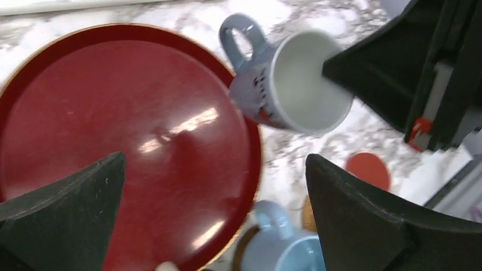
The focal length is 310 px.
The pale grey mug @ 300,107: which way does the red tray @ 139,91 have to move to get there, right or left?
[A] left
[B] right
[B]
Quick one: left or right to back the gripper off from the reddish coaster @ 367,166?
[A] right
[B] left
[B]
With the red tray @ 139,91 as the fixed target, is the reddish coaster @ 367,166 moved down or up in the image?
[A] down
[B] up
[B]
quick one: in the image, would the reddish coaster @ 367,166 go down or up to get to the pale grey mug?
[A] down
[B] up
[B]
